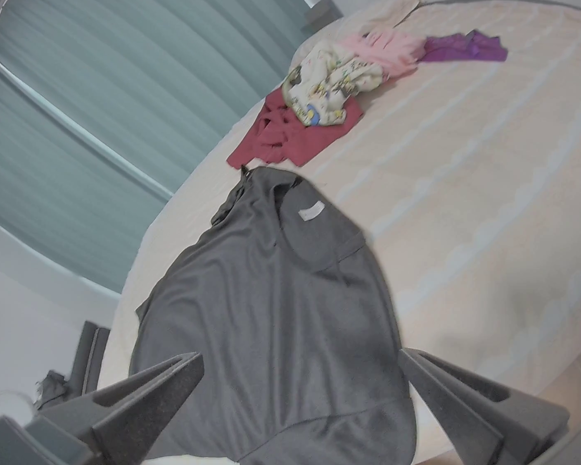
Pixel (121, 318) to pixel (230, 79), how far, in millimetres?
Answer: 1591 millimetres.
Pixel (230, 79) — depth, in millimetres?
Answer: 1309 millimetres.
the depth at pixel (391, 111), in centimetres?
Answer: 29.1 centimetres.
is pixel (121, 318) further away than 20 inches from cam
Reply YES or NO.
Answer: YES.
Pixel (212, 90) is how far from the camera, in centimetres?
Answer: 132.1 centimetres.
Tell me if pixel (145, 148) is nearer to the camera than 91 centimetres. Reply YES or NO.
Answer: NO.
